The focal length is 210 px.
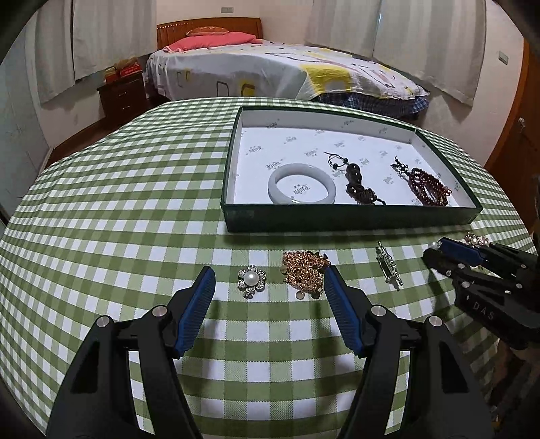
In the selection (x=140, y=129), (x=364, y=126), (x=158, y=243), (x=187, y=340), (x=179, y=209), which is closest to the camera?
(x=187, y=340)

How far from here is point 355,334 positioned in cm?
6.7

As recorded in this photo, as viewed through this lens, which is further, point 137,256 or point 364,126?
point 364,126

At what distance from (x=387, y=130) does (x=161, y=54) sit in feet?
6.58

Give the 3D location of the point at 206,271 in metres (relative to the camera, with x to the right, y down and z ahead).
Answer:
(-0.035, 0.030, 0.108)

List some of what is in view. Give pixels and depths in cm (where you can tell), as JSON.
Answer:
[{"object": "bed", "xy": [270, 70], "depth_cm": 50.4}, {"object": "red bead necklace", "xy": [427, 187]}, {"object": "green tray", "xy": [351, 221], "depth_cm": 16.8}, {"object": "dark nightstand", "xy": [123, 96], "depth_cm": 129.4}, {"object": "crystal bar brooch", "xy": [389, 265], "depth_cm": 15.0}, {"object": "white bangle", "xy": [301, 183]}]

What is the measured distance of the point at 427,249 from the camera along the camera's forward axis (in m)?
0.16

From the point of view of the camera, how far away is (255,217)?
15.8cm

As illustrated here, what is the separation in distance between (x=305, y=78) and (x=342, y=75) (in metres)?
0.17

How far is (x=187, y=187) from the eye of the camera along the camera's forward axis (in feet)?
0.68

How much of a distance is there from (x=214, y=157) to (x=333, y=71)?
50.7 centimetres

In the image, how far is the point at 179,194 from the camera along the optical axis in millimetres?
201

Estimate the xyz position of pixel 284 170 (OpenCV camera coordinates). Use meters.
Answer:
(0.015, -0.051, 0.219)

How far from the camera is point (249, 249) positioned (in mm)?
165

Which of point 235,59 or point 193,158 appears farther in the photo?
point 235,59

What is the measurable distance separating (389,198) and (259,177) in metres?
0.15

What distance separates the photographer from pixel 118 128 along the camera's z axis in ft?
4.76

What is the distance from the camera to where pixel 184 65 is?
882mm
